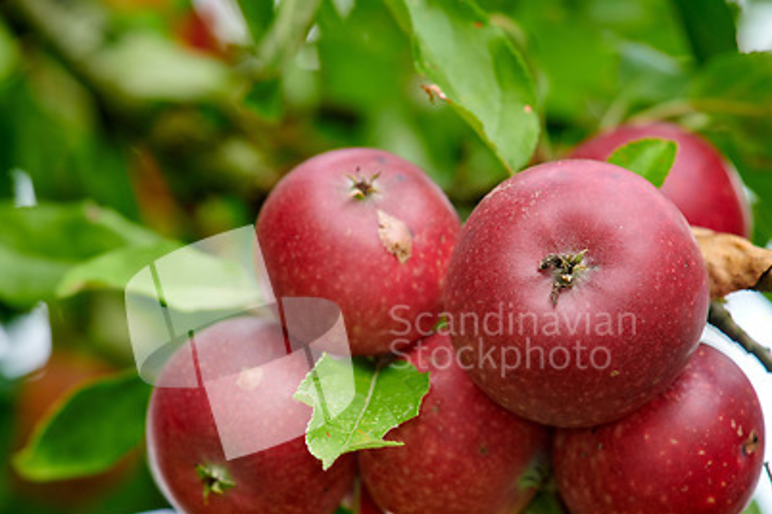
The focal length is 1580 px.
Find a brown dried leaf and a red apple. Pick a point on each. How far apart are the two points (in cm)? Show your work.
Brown dried leaf: pixel (732, 261), depth: about 43.9 cm
Red apple: pixel (575, 294), depth: about 40.2 cm
Offset in the image plane: about 5.0 cm
Depth offset = 43.9 - 40.2 = 3.7 cm
Straight-line distance = sqrt(offset in the image plane^2 + depth offset^2) = sqrt(5.0^2 + 3.7^2) = 6.2 cm
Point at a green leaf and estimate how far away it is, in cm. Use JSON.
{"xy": [33, 246], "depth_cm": 55.8}
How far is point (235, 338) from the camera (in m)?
0.460
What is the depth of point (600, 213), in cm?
40.6
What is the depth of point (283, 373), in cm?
45.2
